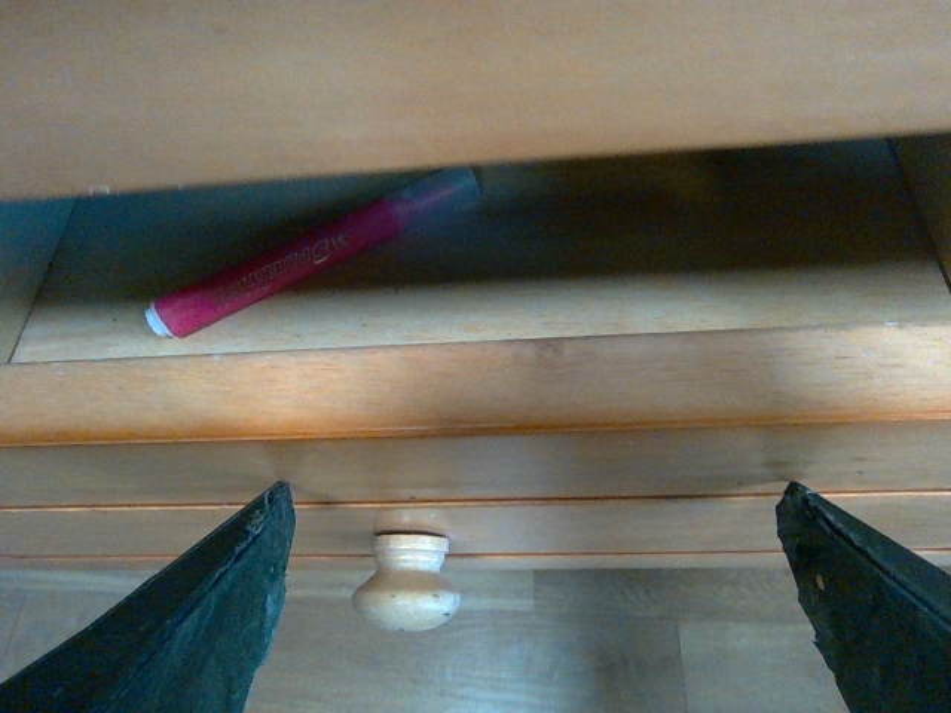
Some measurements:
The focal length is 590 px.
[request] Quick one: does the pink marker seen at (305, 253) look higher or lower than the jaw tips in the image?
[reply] Higher.
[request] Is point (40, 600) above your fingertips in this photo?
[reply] No.
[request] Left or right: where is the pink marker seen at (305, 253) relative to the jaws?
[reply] Left.
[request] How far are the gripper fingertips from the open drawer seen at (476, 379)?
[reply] 29mm.
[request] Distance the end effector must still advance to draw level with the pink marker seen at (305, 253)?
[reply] 126mm.
